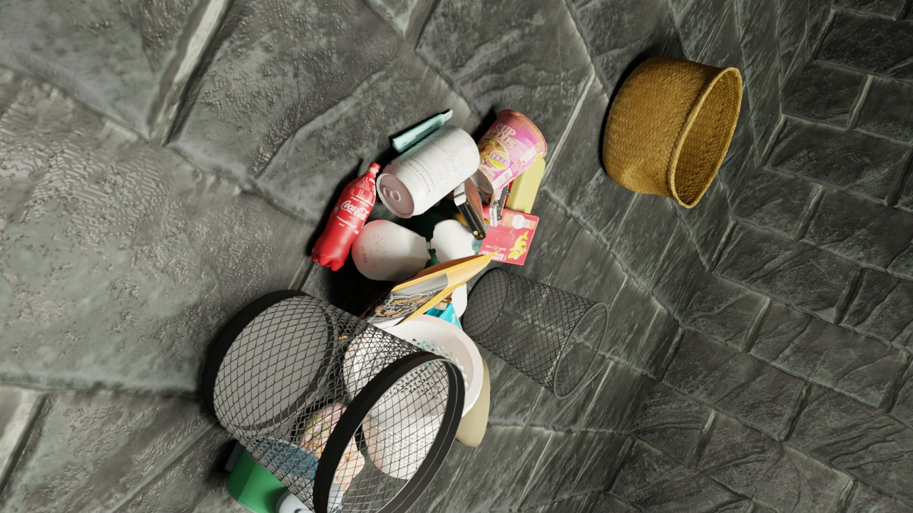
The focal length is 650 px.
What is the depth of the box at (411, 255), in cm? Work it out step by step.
Edge pixels: (350, 252), (474, 252)
True size ≈ 16.5 cm
Size in pixels = 474 - 350 = 124 px
Depth = focal length · true size / size in pixels = 650 · 16.5 / 124 = 86.5 cm
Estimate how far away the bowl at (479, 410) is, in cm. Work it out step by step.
Edge pixels: (486, 361), (459, 442)
True size ≈ 14.3 cm
Size in pixels = √((486 - 459)² + (442 - 361)²) = 85 px
Depth = focal length · true size / size in pixels = 650 · 14.3 / 85 = 109.4 cm
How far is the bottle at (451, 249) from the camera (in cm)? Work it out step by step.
Edge pixels: (435, 225), (465, 307)
True size ≈ 13.7 cm
Size in pixels = √((465 - 435)² + (307 - 225)²) = 87 px
Depth = focal length · true size / size in pixels = 650 · 13.7 / 87 = 102.4 cm
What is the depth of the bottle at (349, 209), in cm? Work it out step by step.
Edge pixels: (376, 163), (322, 265)
True size ≈ 14.3 cm
Size in pixels = √((376 - 322)² + (265 - 163)²) = 115 px
Depth = focal length · true size / size in pixels = 650 · 14.3 / 115 = 80.8 cm
